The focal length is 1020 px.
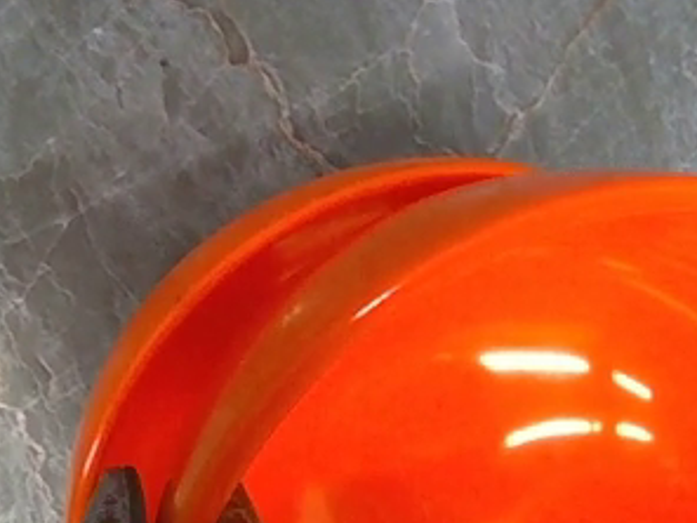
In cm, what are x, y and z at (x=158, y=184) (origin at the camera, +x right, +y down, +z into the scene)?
(-3.5, -1.4, 18.7)

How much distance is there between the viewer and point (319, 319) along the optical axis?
0.12 meters

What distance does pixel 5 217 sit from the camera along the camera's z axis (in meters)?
0.18

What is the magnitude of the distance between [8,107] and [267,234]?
0.176 feet

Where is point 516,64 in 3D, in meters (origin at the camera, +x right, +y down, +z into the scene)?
(0.032, -0.038, 0.213)

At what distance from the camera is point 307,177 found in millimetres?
200

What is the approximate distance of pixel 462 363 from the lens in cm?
17.0

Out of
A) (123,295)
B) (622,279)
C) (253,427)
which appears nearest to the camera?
(253,427)

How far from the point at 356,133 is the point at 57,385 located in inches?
2.97

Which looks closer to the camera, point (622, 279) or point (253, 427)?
point (253, 427)

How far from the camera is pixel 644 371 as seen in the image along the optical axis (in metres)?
0.17

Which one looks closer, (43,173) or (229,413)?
(229,413)

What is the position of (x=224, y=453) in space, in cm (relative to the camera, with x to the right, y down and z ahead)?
(-1.4, 2.1, 11.0)

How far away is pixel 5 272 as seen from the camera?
179 mm

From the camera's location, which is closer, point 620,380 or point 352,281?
point 352,281

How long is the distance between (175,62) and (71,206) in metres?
0.03

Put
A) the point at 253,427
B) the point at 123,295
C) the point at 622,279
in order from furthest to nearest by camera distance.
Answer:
the point at 123,295 > the point at 622,279 > the point at 253,427

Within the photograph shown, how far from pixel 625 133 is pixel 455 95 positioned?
0.04 metres

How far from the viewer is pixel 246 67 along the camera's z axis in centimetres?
18.9

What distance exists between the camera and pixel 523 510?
0.17 metres

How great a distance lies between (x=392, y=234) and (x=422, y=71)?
8.7 cm

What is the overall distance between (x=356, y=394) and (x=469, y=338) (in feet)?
0.07

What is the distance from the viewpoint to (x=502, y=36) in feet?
0.69
